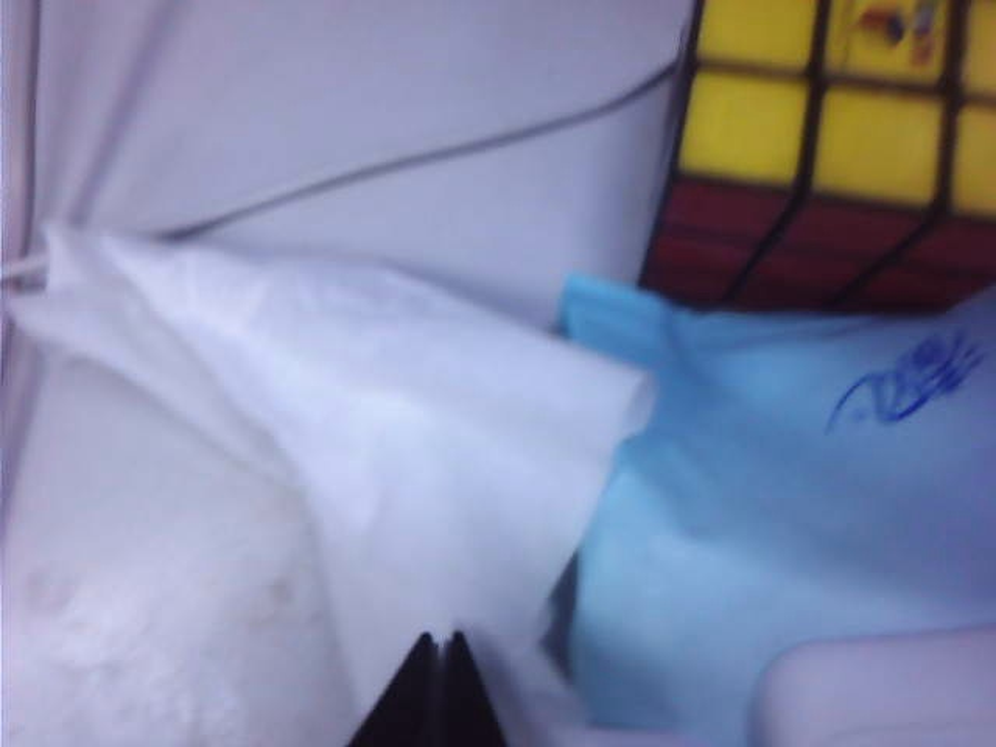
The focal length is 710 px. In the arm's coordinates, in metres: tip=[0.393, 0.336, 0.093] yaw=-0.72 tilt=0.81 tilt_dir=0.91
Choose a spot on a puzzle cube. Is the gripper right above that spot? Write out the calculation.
Puzzle cube: pixel (841, 139)
Going straight down, the gripper lands at: (484, 615)
Offset right in the picture ≈ 0.056 m
Offset up in the picture ≈ 0.071 m
Picture right, in the arm's axes = (cos(yaw), sin(yaw)) = (cos(-0.72), sin(-0.72)) = (0.752, -0.659)
Picture up, in the arm's axes = (-sin(yaw), cos(yaw)) = (0.659, 0.752)
Move = offset right * picture right + offset up * picture up = 0.056 * (0.752, -0.659) + 0.071 * (0.659, 0.752) = (0.089, 0.016) m
New position = tip + move = (0.393, 0.336) + (0.089, 0.016) = (0.482, 0.352) m
Length of the move = sqrt(0.089^2 + 0.016^2) = 0.090 m
Lined up (within 0.02 m)? 0.090 >= 0.02, so no
